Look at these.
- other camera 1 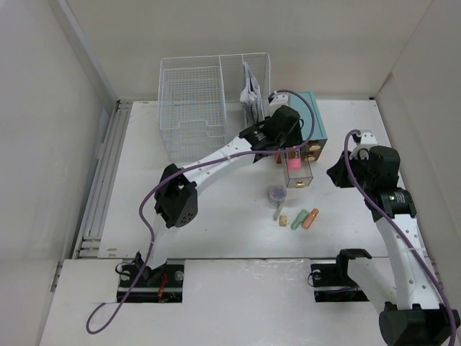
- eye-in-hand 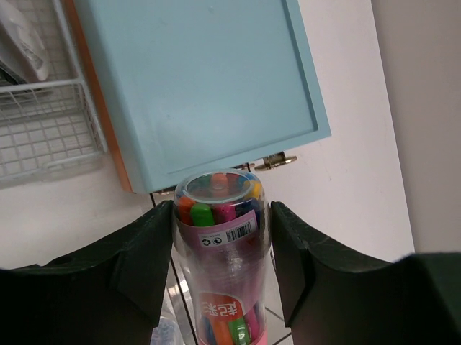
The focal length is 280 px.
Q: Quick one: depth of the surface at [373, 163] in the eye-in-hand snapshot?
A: Approx. 48.5 cm.
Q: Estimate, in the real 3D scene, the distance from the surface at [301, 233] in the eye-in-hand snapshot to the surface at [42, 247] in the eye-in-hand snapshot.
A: Approx. 27.5 cm.
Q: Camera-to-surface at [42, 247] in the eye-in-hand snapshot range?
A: Approx. 27.0 cm.
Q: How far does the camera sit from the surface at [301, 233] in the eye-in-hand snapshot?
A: Approx. 9.7 cm.
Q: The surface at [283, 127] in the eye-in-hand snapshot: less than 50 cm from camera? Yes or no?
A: Yes.
